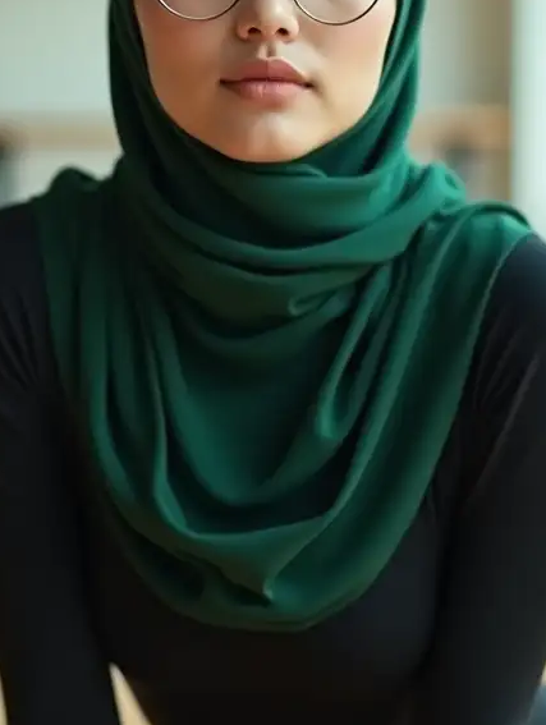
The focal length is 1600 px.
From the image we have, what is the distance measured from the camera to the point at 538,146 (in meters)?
4.49

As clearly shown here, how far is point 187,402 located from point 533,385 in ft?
0.66

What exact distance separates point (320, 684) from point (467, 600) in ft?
0.37

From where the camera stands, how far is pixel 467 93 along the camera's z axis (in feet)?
16.5

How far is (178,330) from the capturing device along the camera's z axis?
96 cm

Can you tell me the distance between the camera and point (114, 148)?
4.91 metres

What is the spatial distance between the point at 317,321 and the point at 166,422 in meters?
0.11

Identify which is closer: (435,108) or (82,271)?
(82,271)

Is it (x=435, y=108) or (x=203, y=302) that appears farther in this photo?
(x=435, y=108)

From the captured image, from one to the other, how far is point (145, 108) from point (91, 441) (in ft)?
0.68

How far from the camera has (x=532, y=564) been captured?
3.04 feet

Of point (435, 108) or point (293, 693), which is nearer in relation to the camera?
point (293, 693)

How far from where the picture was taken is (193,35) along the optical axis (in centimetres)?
89

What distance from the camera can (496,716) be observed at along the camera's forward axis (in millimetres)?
927

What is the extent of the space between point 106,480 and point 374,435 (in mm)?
158

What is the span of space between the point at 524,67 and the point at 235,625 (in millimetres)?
3779

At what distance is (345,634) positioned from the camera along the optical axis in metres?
0.96

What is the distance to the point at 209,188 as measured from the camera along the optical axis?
951mm

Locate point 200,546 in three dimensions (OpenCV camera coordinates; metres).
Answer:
(-0.04, 0.10, 0.90)

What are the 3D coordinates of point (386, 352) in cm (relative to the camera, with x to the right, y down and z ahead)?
(7, -1, 93)

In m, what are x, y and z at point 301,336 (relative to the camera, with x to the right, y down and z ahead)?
(0.02, -0.01, 0.94)
